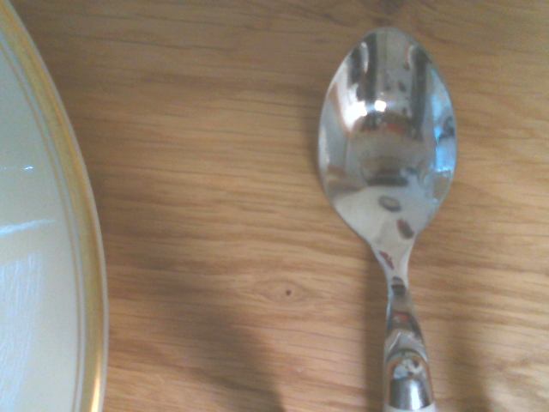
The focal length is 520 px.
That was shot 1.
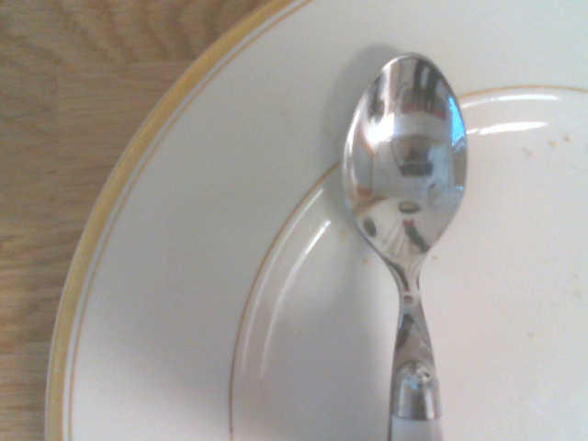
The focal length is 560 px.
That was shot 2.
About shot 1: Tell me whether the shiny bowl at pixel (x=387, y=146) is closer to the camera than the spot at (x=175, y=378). yes
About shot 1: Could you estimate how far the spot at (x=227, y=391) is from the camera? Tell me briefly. Somewhere near 14.1 cm.
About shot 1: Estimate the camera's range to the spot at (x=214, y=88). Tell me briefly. Roughly 13.2 cm from the viewpoint.
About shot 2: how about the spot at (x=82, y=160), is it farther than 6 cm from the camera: yes
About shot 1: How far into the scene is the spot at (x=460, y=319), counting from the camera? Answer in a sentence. It's roughly 13.9 cm from the lens.
